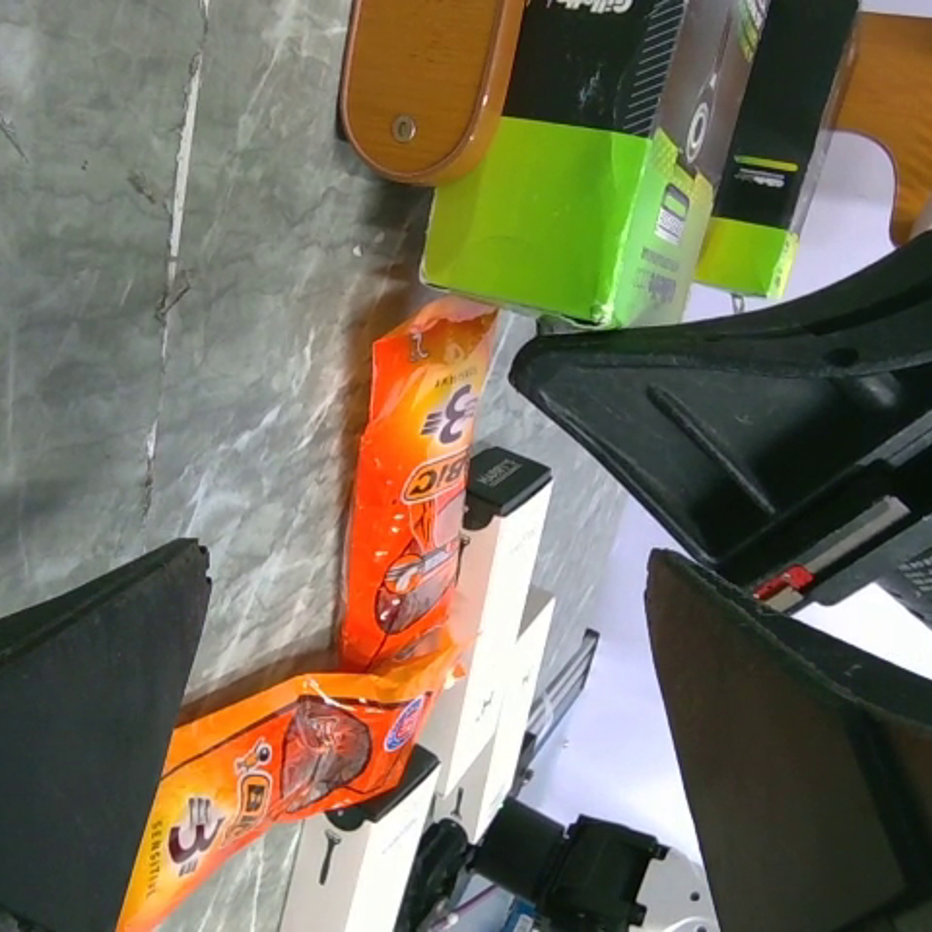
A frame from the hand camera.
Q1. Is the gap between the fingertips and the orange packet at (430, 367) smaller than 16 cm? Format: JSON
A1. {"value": true}

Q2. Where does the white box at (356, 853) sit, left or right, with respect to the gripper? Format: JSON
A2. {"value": "left"}

